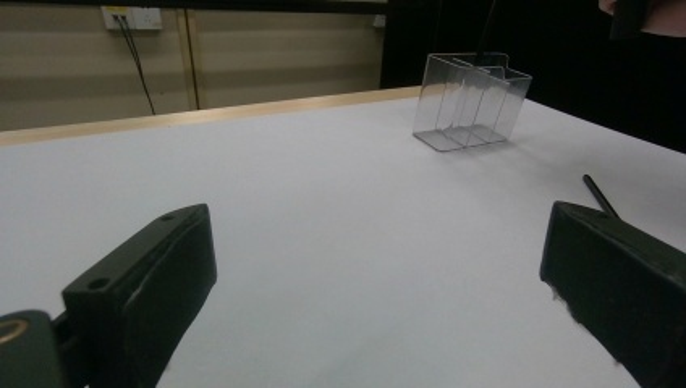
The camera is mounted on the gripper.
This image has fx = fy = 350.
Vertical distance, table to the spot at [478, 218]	0.0cm
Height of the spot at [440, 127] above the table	2.8cm
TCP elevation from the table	11.1cm
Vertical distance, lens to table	17.9cm
